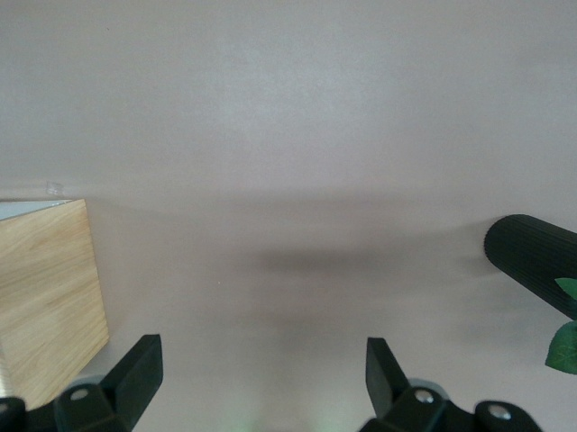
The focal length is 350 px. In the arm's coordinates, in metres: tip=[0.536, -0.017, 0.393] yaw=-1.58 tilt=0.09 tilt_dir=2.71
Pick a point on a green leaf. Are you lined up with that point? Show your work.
Green leaf: at (562, 357)
Spot straight below the gripper: (290, 205)
Offset right in the image ~ 0.260 m
Offset up in the image ~ -0.109 m
Image right, in the arm's axes = (cos(yaw), sin(yaw)) = (cos(-1.58), sin(-1.58)) = (-0.009, -1.000)
Image up, in the arm's axes = (-sin(yaw), cos(yaw)) = (1.000, -0.009)
Move = offset right * image right + offset up * image up = 0.260 * (-0.009, -1.000) + (-0.109) * (1.000, -0.009) = (-0.111, -0.259) m
Target = tip + move = (0.536, -0.017) + (-0.111, -0.259) = (0.425, -0.276) m
Distance to move = sqrt((-0.111)**2 + (-0.259)**2) = 0.282 m
Lined up (within 0.02 m)? 0.282 >= 0.02, so no
